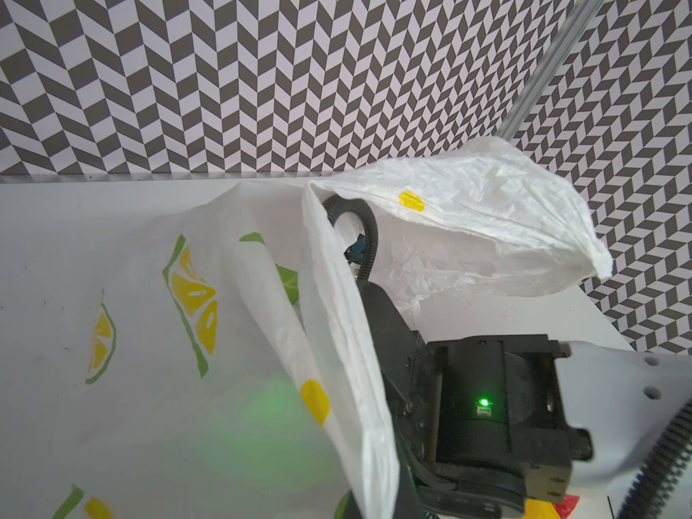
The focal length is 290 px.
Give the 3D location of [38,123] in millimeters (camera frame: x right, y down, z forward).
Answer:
(-353, -145, 373)

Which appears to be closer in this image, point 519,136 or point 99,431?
point 99,431

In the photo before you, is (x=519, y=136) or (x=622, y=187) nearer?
(x=622, y=187)

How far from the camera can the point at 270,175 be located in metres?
0.54

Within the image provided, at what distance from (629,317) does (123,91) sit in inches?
36.51

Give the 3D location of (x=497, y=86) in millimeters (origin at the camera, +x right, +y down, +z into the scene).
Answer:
(344, -365, 651)

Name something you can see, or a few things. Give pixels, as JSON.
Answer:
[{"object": "white bag", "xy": [468, 234]}]

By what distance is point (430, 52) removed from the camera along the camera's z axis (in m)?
0.52

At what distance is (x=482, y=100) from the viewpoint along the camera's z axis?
25.98 inches

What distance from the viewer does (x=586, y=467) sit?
0.10m

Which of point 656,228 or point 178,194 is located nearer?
point 178,194

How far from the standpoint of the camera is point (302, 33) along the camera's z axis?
0.42m

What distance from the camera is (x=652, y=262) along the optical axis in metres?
0.52

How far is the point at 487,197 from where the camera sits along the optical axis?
0.470ft

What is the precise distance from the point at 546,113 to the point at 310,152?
0.58m

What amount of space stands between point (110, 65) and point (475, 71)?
23.55 inches

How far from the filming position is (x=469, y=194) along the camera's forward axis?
14.1 cm

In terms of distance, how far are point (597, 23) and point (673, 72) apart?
178mm
